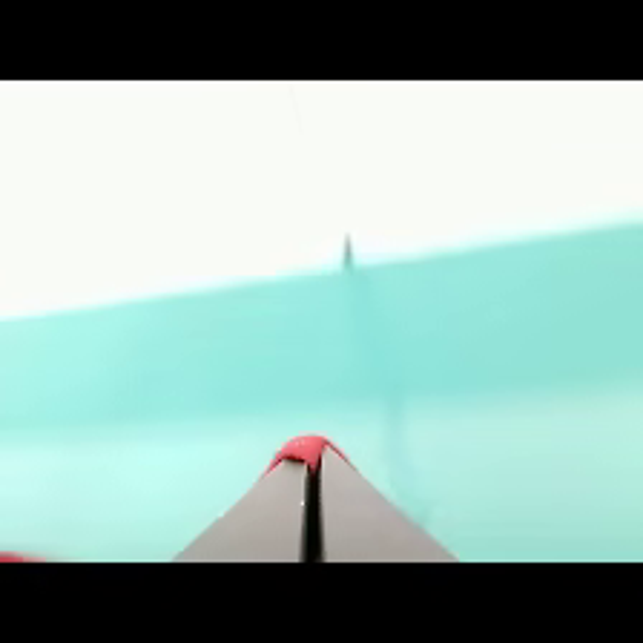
### From where this photo was taken, how far away is the surface at (365, 515)?
0.121 meters

### Estimate the distance from the camera to the surface at (294, 518).
0.130 meters

### What's the z-distance of the surface at (259, 518) from the camera?
0.122 meters

